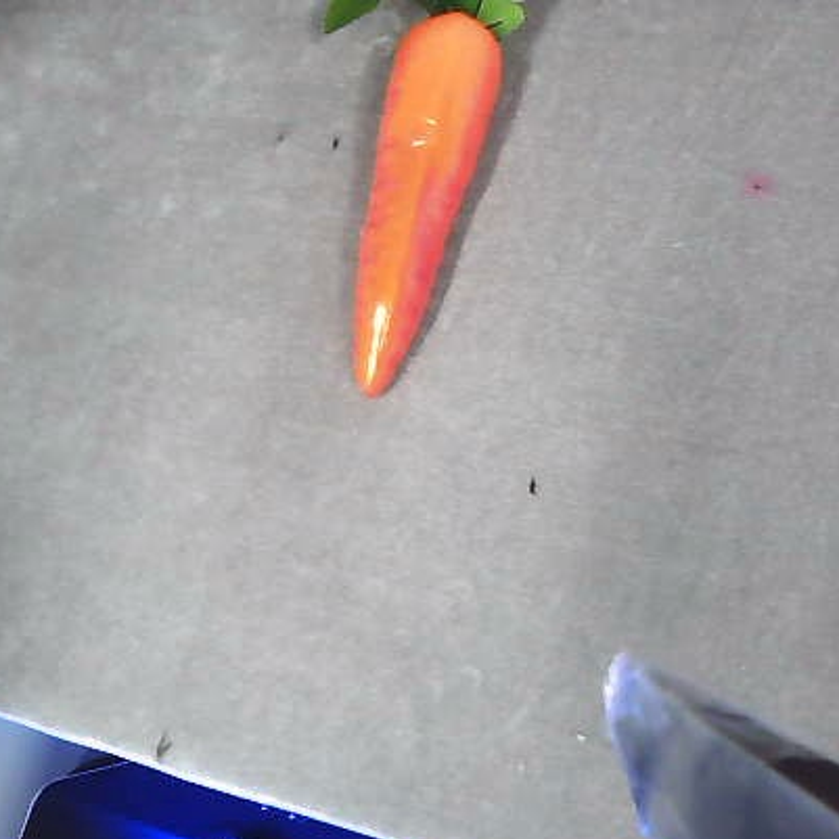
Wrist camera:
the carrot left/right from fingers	1.8 inches to the right
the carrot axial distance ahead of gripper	9.4 inches
